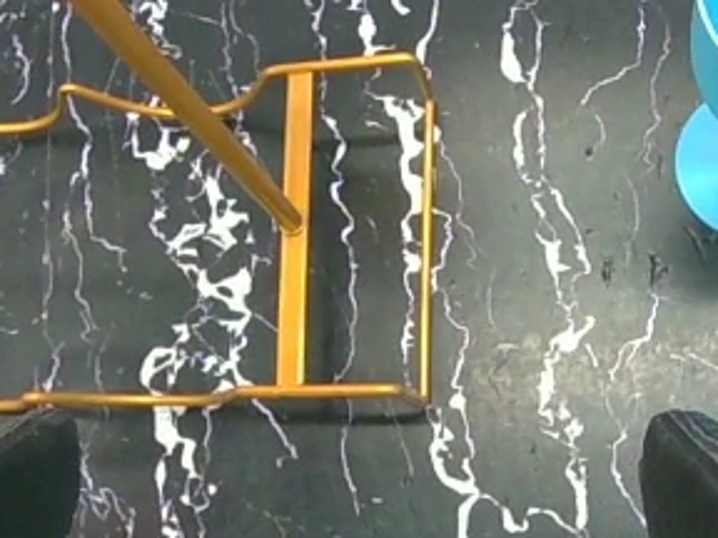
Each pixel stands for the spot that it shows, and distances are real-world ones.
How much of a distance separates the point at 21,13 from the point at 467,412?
1.075 feet

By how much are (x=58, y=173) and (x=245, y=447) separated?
0.584ft

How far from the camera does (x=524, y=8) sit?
18.84 inches

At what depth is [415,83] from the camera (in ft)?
1.585

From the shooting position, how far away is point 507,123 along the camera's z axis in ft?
1.530

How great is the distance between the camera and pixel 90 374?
0.487 metres

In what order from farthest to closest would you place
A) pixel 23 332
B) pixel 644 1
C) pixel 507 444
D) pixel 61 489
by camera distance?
pixel 23 332 → pixel 644 1 → pixel 507 444 → pixel 61 489

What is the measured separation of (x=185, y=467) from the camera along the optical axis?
1.522 feet

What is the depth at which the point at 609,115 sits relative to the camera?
17.92 inches

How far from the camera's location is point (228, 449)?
46.1 centimetres

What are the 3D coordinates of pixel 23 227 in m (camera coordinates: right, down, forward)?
(-0.172, -0.021, 0.517)

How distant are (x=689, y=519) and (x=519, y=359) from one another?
0.314 meters

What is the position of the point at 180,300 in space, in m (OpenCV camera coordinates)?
(-0.087, 0.016, 0.485)

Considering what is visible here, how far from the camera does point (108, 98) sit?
1.610 feet

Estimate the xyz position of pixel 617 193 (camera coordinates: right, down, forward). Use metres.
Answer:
(0.118, -0.035, 0.446)

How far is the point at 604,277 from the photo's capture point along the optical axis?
43.8cm

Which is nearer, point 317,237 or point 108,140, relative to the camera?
point 317,237

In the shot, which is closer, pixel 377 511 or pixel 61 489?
pixel 61 489

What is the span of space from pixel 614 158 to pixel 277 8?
7.43 inches

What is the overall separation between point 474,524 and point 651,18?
249 mm

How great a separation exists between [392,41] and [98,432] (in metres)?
0.240

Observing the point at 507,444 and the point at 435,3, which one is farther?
the point at 435,3

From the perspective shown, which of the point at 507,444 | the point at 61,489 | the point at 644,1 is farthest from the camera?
the point at 644,1
